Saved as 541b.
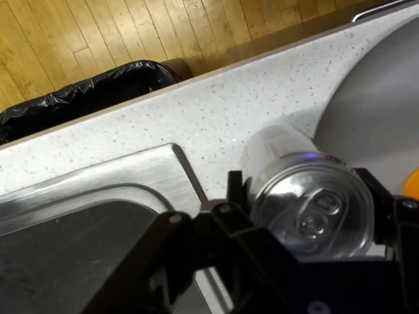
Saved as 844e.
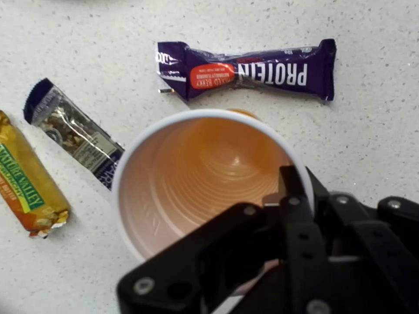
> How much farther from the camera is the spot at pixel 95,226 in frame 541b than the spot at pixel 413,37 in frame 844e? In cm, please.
9.0 cm
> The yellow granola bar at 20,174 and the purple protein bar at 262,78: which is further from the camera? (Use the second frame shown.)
The yellow granola bar
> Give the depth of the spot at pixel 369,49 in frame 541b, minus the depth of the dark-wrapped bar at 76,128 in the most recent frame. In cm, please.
-6.4 cm
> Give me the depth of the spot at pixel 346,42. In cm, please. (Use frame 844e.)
25.7 cm
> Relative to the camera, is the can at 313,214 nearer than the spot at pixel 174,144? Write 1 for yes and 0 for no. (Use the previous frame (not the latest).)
1
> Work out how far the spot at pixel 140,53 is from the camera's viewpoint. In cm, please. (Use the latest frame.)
28.5 cm
